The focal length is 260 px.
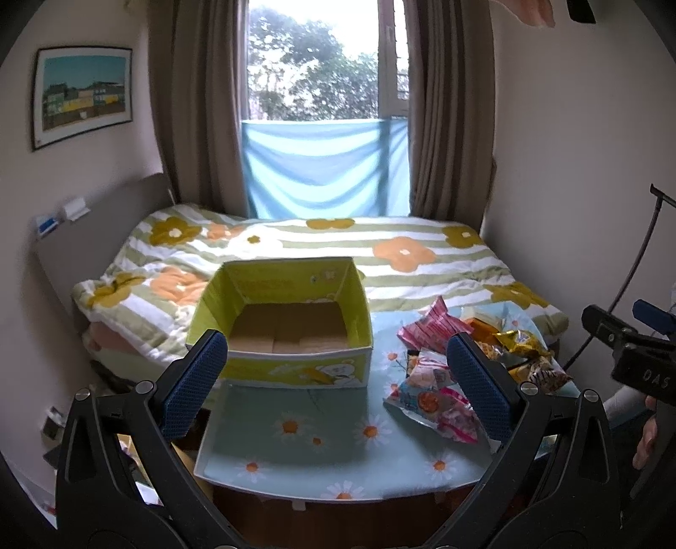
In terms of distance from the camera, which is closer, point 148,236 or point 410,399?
point 410,399

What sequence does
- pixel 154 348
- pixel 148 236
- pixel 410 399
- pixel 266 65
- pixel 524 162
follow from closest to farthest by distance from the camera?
pixel 410 399 → pixel 154 348 → pixel 524 162 → pixel 148 236 → pixel 266 65

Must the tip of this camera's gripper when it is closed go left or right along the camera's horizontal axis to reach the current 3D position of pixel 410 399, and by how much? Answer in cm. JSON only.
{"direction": "right", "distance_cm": 11.4}

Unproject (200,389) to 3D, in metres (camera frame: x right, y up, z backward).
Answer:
(-0.053, -0.050, -0.080)

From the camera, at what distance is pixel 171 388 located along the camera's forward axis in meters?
0.07

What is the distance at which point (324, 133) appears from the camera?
1.50 metres

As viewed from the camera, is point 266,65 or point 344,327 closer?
point 344,327

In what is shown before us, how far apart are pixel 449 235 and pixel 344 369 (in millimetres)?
1150

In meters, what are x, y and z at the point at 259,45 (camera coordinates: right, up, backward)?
(-0.507, 1.369, -1.198)

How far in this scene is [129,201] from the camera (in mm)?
1099

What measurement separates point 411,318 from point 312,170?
1298mm

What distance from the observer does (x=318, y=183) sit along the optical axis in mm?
1661

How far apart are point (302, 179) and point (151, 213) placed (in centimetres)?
99.1

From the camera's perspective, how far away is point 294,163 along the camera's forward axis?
159.3cm

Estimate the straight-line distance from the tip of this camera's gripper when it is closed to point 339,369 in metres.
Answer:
0.28

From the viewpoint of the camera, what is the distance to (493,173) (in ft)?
4.31

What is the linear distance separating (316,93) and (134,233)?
4.446 feet

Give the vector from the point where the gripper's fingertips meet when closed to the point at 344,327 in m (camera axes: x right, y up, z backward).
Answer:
(0.013, -0.115, -0.417)

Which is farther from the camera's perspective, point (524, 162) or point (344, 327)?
point (524, 162)

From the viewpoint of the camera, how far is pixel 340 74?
1.34m

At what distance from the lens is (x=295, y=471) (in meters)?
0.28

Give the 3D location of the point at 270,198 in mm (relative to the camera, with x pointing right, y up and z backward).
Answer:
(-461, 408, -1712)

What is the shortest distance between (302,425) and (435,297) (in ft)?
2.33

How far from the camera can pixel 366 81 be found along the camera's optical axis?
1364 mm

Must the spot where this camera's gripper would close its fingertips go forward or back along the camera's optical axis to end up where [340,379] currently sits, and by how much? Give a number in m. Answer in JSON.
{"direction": "forward", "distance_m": 0.267}

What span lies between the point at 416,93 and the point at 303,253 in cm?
107.1

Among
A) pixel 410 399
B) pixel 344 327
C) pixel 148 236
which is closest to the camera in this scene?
pixel 410 399
